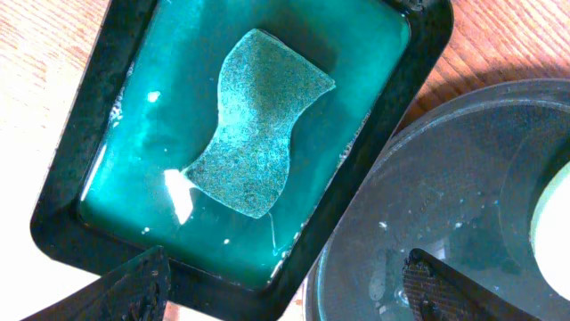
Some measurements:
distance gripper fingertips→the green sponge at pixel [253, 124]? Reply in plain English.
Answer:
Distance from the claw tips to the green sponge at pixel [253, 124] is estimated at 13.9 cm.
